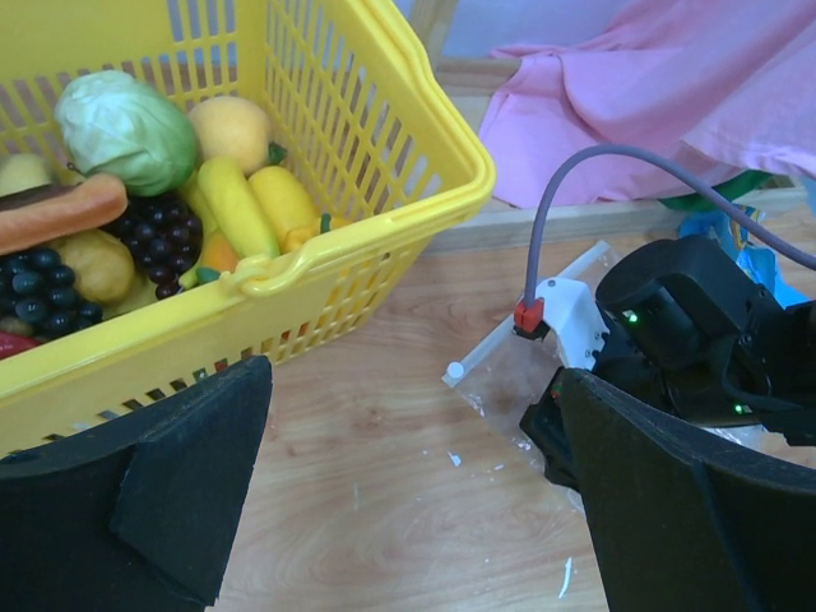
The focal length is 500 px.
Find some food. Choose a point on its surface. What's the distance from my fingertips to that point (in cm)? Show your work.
Where the fingertips would meet: pixel (413, 372), depth ~ 14.9 cm
Food: pixel (125, 133), depth ~ 36.3 cm
Ahead = object depth - fingertip depth = 36.3 - 14.9 = 21.4 cm
Right of the fingertips ~ -21.3 cm
Down from the fingertips ~ -14.9 cm
Total distance = sqrt(ahead**2 + right**2 + down**2) = sqrt(21.4**2 + (-21.3)**2 + (-14.9)**2) = 33.7 cm
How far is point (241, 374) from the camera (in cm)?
12.8
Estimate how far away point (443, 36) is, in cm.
39.5
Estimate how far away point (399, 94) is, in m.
0.30
